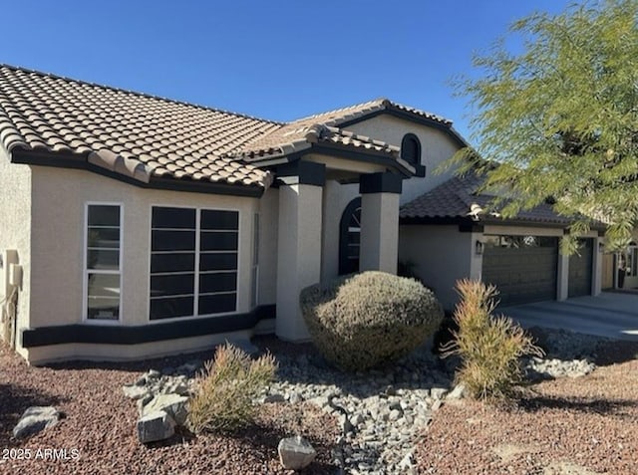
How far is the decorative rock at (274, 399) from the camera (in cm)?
761.3
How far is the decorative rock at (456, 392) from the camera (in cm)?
804.7
